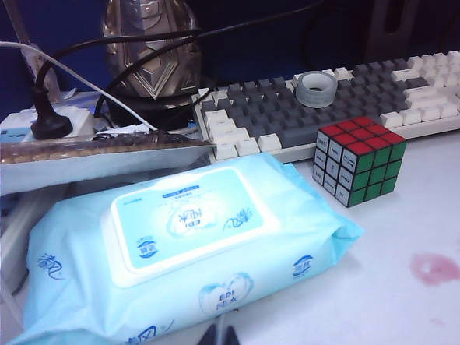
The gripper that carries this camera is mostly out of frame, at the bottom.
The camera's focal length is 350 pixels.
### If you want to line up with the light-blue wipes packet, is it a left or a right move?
left

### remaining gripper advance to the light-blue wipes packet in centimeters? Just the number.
10.6

